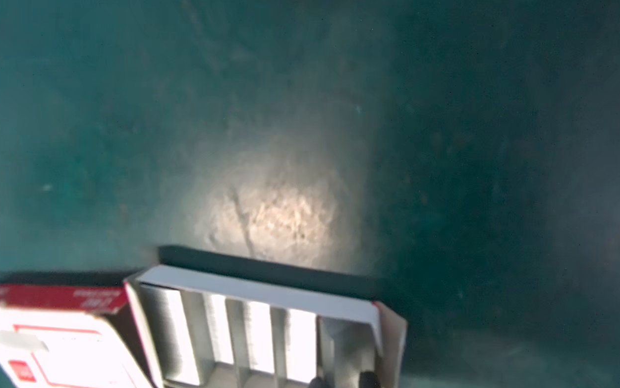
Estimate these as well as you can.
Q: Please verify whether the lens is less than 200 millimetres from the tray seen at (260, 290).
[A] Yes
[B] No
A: A
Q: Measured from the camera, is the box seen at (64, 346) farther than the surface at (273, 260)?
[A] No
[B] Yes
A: B
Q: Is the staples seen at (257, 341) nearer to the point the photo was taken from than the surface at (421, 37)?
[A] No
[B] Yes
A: A
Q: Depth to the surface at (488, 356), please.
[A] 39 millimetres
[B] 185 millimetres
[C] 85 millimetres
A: C
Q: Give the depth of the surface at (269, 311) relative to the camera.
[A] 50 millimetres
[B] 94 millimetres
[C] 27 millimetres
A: B
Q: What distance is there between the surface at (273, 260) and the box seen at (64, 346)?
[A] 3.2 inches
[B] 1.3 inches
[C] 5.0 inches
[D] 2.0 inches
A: A
